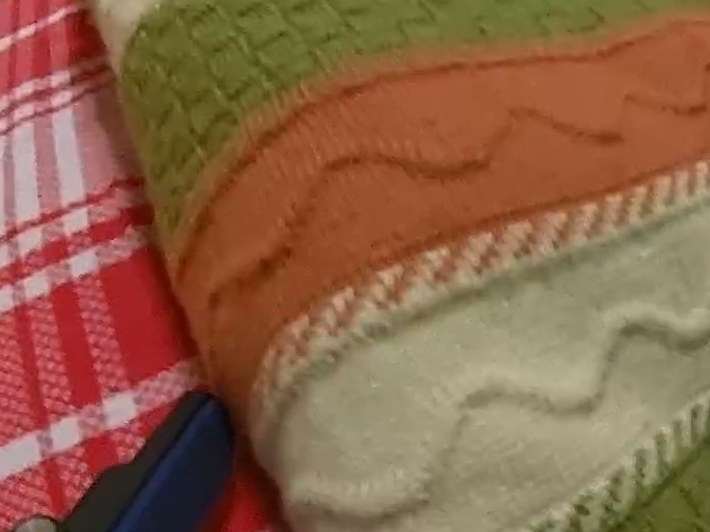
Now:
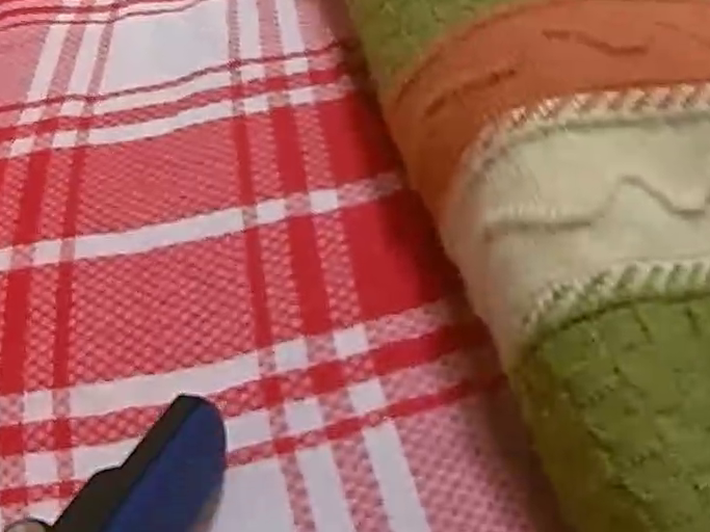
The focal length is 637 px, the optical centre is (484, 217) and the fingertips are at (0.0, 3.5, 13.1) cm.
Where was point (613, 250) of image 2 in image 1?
out of view
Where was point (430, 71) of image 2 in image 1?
[203, 238]
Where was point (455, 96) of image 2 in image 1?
[228, 292]
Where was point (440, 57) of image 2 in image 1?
[209, 216]
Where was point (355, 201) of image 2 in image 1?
[153, 403]
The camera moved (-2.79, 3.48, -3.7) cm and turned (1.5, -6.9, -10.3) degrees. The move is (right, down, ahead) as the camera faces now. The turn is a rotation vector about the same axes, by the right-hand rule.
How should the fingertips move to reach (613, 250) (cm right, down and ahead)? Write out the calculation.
Same point in image 1: out of view, so can't triangulate
Depth ≈ 11.1 cm
Right of the camera = (x − centre x) × depth ÷ focal length = (613 − 484) × 11.1 ÷ 637 = 2.2 cm
Down from the camera = (y − centre y) × depth ÷ focal length = (250 − 217) × 11.1 ÷ 637 = 0.6 cm
From the fingertips = (right, down, depth) − fingertips = (2.2, 0.6, 11.1) − (0.0, 3.5, 13.1) = (2.2, -2.9, -2.0) cm
Would the fingertips close on that exact spot? no
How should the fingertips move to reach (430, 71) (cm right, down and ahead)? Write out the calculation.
Same point in image 1: (203, 238)
Lens distortion: too large to triangulate
Depth ≈ 14.5 cm
Right of the camera = (x − centre x) × depth ÷ focal length = (430 − 484) × 14.5 ÷ 637 = -1.2 cm
Down from the camera = (y − centre y) × depth ÷ focal length = (71 − 217) × 14.5 ÷ 637 = -3.3 cm
From the fingertips = (right, down, depth) − fingertips = (-1.2, -3.3, 14.5) − (0.0, 3.5, 13.1) = (-1.2, -6.8, 1.4) cm
Would the fingertips close on that exact spot? no
